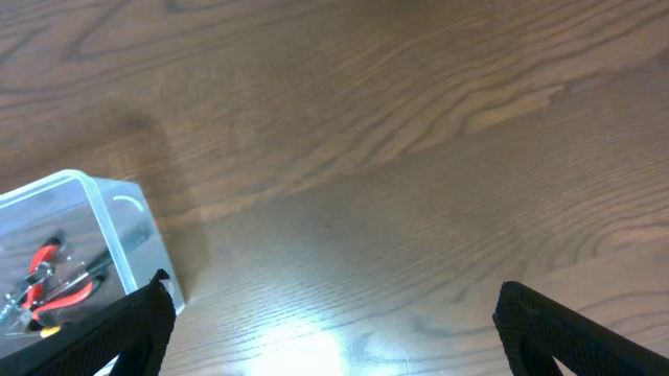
Only counting the approach direction, the container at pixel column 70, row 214 is forward of the fingertip plane by twenty-eight centimetres.
The horizontal offset in the image from the tool tip to the container is thirty-one centimetres left.
